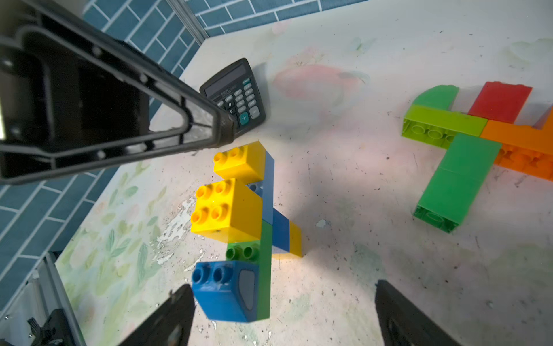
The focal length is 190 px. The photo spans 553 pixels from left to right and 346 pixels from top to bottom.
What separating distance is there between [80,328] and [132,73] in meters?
0.474

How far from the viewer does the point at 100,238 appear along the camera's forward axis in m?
0.424

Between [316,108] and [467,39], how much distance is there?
0.206 m

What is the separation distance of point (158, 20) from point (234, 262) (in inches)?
29.56

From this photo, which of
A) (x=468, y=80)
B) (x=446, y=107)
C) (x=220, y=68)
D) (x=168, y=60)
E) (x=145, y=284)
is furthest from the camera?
(x=168, y=60)

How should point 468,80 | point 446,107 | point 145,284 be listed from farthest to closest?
point 145,284 → point 468,80 → point 446,107

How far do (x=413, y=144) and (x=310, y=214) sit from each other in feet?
0.471

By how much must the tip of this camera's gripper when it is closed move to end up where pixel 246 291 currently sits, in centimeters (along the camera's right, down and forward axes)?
(-2.1, 1.4, 2.5)

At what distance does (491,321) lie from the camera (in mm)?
149

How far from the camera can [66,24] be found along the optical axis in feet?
0.212

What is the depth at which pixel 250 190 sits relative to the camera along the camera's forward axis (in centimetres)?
14.4

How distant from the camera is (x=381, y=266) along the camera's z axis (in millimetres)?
192

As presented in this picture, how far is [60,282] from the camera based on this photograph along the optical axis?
42.0cm

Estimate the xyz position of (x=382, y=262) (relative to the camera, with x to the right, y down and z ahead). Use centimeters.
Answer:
(10.2, 7.7, 19.3)

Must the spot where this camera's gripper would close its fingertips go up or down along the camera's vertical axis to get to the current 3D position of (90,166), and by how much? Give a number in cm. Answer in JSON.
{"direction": "up", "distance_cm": 5.6}

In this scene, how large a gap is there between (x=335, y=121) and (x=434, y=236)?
7.01 inches

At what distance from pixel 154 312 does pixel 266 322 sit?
17.5 cm

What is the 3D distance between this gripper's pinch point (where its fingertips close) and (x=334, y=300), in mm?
131

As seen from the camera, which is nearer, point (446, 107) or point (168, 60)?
point (446, 107)

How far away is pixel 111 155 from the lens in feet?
0.269

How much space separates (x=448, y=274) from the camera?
170mm

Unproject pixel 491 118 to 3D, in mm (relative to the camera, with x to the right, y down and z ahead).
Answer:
(193, -52, 177)

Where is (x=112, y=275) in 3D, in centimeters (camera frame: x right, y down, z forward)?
(-30.8, 16.4, 35.7)

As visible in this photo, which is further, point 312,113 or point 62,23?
point 312,113

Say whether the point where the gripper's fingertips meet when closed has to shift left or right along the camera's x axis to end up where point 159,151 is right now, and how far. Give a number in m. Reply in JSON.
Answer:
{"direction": "left", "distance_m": 0.054}

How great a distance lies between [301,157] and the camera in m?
0.287

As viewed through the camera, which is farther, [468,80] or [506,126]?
[468,80]
